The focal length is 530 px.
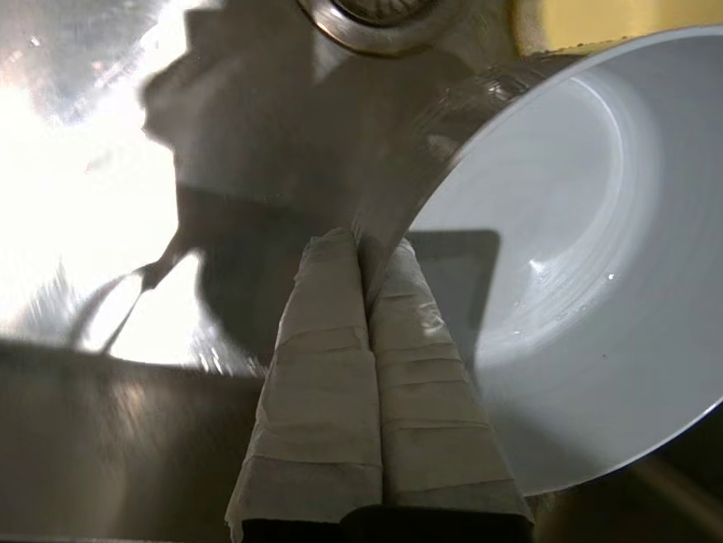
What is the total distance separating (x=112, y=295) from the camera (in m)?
0.31

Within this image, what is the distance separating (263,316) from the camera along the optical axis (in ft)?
1.11

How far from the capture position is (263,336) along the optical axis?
0.35 m

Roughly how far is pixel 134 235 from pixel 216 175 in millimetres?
60

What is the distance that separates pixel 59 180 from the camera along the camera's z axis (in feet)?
0.93

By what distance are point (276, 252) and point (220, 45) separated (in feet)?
0.41

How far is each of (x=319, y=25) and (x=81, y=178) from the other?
0.535ft

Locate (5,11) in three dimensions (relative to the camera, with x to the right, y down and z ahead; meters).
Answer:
(-0.187, -0.137, 0.261)

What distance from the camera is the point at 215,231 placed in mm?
314

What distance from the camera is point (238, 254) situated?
322mm

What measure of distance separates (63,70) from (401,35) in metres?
0.20

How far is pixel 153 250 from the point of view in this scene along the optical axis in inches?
12.04

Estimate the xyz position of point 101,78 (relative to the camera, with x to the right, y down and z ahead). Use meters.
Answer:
(-0.144, -0.106, 0.280)

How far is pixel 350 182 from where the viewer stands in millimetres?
336

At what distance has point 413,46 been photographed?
0.33m

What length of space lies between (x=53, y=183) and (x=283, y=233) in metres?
0.14

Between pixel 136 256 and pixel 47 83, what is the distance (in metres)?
0.10

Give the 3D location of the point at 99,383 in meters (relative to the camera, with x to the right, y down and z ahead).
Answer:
(-0.165, 0.070, 0.316)
